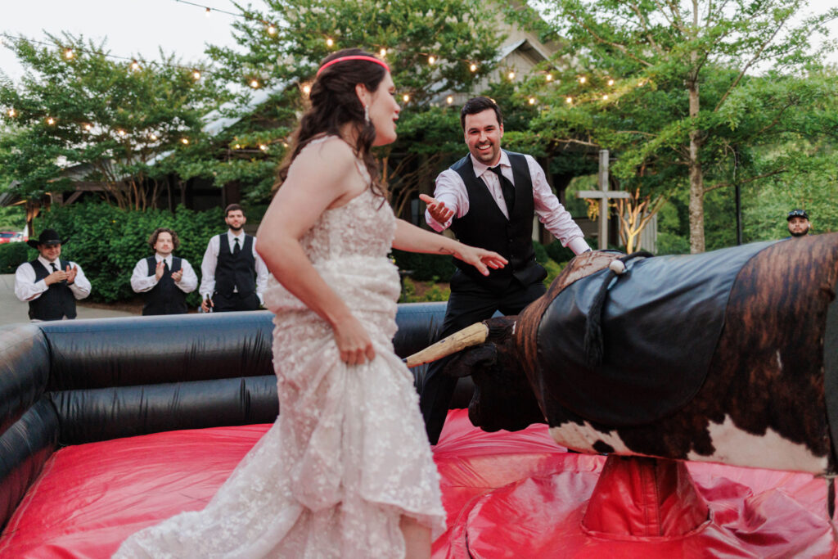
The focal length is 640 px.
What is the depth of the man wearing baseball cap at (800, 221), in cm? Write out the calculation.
Endpoints: (798, 209), (798, 236)
Physical size ≈ 27.4 cm
Apparent size = 236 − 209 = 27 px
Distance from the camera = focal length × physical size ÷ apparent size = 640 × 27.4 ÷ 27 = 649.5 cm
